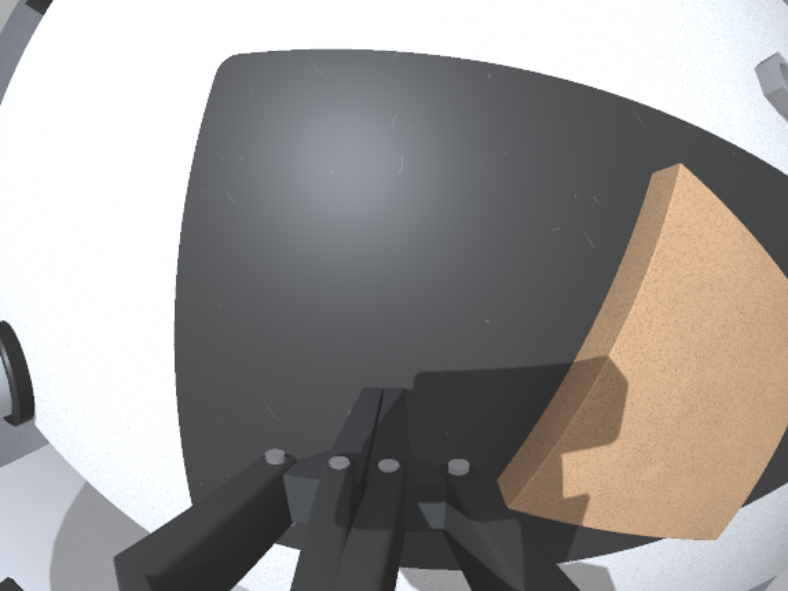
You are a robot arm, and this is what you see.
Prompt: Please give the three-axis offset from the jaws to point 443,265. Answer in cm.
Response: right: 2.2, then up: 5.2, then forward: 1.4

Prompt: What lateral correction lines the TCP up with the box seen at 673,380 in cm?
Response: right: 12.0

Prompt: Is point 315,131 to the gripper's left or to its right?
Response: left

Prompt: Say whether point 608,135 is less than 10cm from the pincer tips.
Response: No.

